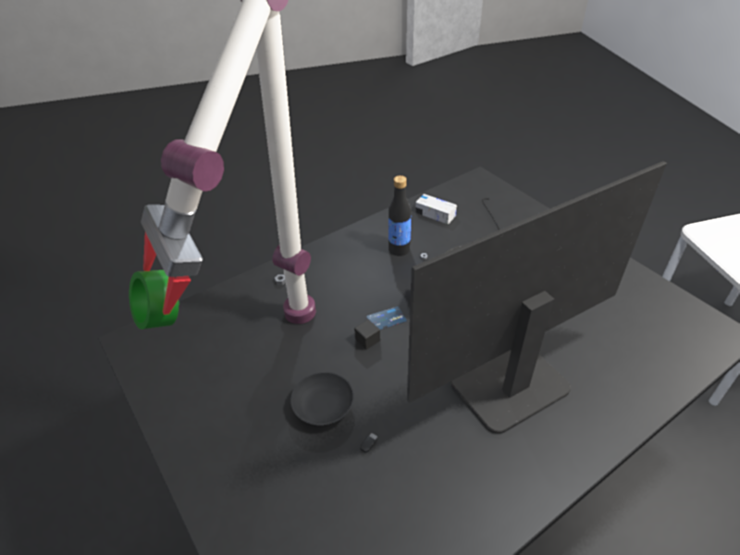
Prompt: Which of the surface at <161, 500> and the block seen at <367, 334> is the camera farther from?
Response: surface at <161, 500>

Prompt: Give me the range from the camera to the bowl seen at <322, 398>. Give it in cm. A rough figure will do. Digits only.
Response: 120

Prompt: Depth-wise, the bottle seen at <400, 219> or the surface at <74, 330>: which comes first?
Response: bottle seen at <400, 219>

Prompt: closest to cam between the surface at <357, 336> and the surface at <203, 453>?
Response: surface at <203, 453>

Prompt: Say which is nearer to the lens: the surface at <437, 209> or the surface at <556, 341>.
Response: surface at <556, 341>

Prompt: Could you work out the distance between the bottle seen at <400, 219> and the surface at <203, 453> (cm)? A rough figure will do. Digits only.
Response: 74

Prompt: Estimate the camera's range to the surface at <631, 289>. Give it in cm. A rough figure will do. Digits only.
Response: 142

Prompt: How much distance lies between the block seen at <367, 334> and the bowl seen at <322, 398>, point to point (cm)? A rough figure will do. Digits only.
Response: 18

